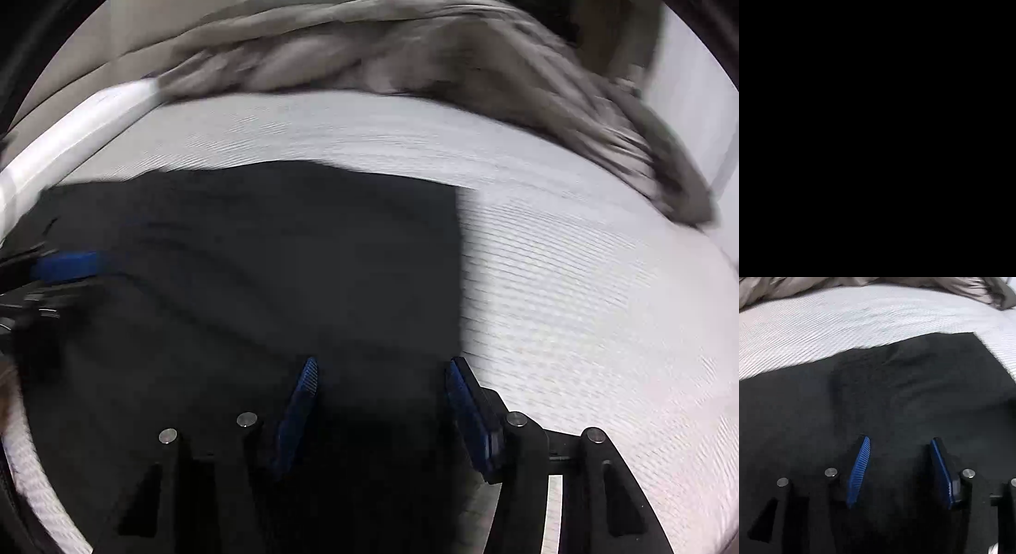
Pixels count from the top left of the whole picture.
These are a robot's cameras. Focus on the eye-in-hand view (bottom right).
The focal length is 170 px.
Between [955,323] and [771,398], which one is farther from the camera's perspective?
[955,323]

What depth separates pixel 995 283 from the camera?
1.682 feet

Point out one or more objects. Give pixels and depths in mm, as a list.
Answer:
- white textured mattress [821,319]: 312 mm

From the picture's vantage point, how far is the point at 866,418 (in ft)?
0.491

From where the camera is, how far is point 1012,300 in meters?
0.554

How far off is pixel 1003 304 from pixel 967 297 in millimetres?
252

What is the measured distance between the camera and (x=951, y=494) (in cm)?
6.7

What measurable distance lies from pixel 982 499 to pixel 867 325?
33.6 centimetres

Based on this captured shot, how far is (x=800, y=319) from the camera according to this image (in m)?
0.310

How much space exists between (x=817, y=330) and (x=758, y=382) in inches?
6.27

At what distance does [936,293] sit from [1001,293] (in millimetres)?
447

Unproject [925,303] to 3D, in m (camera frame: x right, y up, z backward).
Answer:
(0.137, 0.340, -0.419)

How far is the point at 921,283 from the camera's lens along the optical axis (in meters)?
0.536

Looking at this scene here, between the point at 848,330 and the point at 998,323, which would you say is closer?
the point at 848,330

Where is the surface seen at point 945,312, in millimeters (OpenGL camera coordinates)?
(189, 297, -393)

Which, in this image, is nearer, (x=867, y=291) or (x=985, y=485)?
(x=985, y=485)

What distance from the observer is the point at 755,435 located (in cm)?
14.6

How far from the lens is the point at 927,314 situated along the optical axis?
1.203ft
